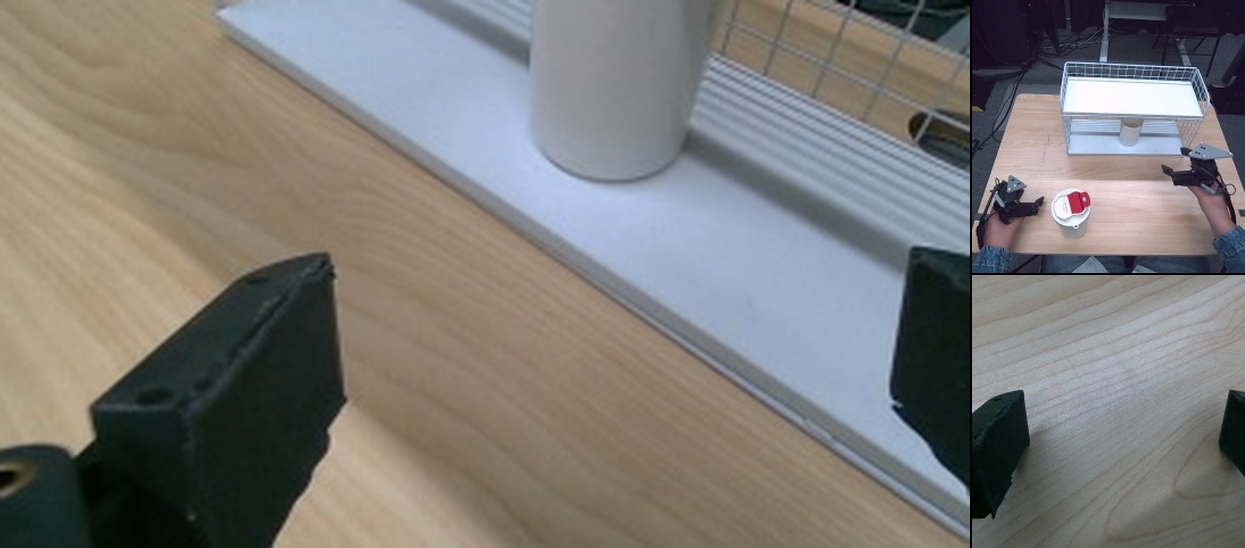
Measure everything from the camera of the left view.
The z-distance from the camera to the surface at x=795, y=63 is 36.0 centimeters.
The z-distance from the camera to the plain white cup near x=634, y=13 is 21.6 centimeters.
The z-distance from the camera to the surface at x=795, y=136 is 29.2 centimeters.
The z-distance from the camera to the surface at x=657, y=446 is 22.1 centimeters.
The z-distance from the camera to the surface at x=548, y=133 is 27.2 centimeters.
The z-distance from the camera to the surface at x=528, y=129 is 29.5 centimeters.
